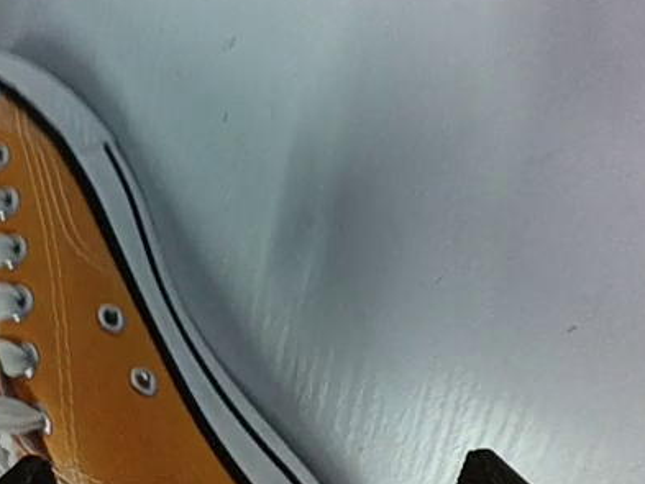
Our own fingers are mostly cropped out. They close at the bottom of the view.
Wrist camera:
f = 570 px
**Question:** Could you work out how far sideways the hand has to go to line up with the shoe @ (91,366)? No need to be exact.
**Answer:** Left by 2 inches.

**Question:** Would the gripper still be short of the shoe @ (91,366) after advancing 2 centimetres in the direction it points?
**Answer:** Yes.

